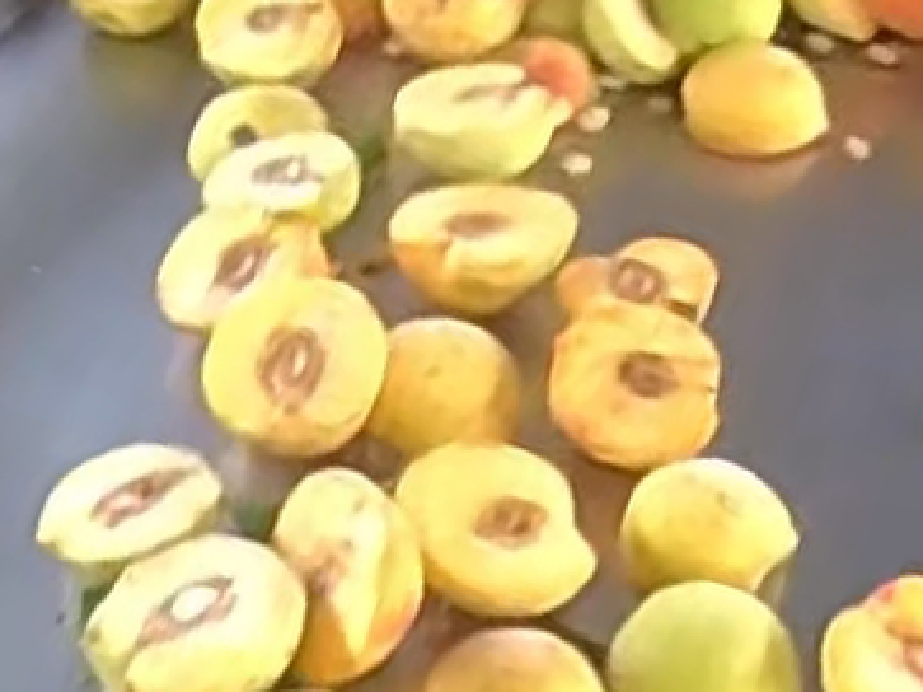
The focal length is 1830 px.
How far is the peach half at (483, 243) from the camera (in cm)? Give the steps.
Endpoints: (386, 229), (579, 229)
Actual size ≈ 7.3 cm
Size in the image = 579 - 386 = 193 px
Depth = focal length · actual size / size in the image = 1830 · 7.3 / 193 = 69.2 cm
